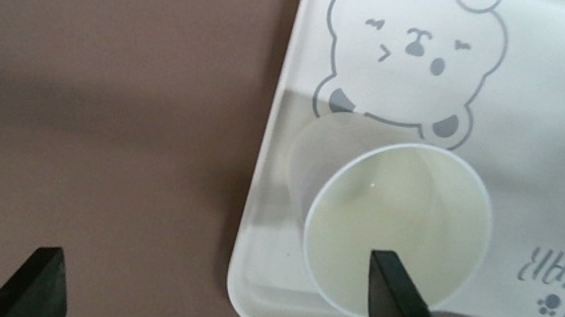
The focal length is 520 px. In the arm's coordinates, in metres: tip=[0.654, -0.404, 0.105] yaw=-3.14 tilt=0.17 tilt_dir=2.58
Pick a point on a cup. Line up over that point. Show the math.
Cup: pixel (371, 189)
Going straight down, the gripper lands at: (199, 165)
Error right in the picture: about 0.091 m
Error up in the picture: about -0.017 m
Picture right, in the arm's axes = (cos(yaw), sin(yaw)) = (cos(-3.14), sin(-3.14)) = (-1.000, -0.002)
Picture up, in the arm's axes = (-sin(yaw), cos(yaw)) = (0.002, -1.000)
Move = error right * picture right + error up * picture up = 0.091 * (-1.000, -0.002) + (-0.017) * (0.002, -1.000) = (-0.091, 0.017) m
Target = tip + move = (0.654, -0.404) + (-0.091, 0.017) = (0.563, -0.387) m
Distance to move = sqrt((-0.091)^2 + 0.017^2) = 0.093 m
Lined up to begin with (within 0.02 m)? 0.093 >= 0.02, so no
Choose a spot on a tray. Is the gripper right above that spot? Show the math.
Tray: pixel (525, 73)
Going straight down, the gripper lands at: (199, 165)
Error right in the picture: about 0.180 m
Error up in the picture: about 0.043 m
Picture right, in the arm's axes = (cos(yaw), sin(yaw)) = (cos(-3.14), sin(-3.14)) = (-1.000, -0.002)
Picture up, in the arm's axes = (-sin(yaw), cos(yaw)) = (0.002, -1.000)
Move = error right * picture right + error up * picture up = 0.180 * (-1.000, -0.002) + 0.043 * (0.002, -1.000) = (-0.180, -0.043) m
Target = tip + move = (0.654, -0.404) + (-0.180, -0.043) = (0.474, -0.447) m
Distance to move = sqrt((-0.180)^2 + (-0.043)^2) = 0.185 m
Lined up (within 0.02 m)? 0.185 >= 0.02, so no
